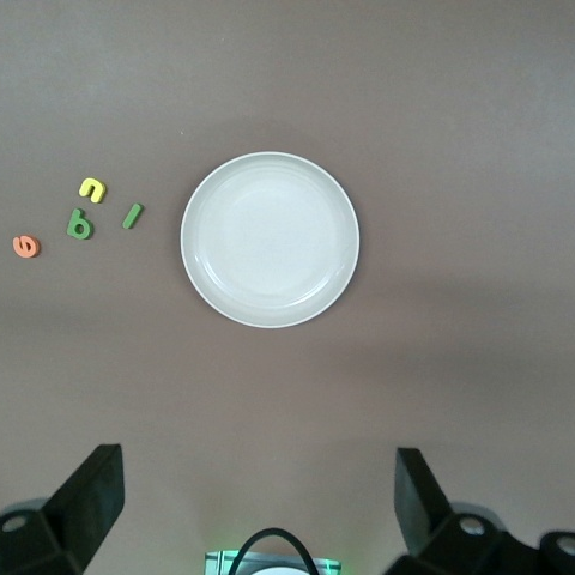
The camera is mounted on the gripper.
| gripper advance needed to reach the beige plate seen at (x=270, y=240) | 38.4 cm |
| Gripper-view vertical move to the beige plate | up |
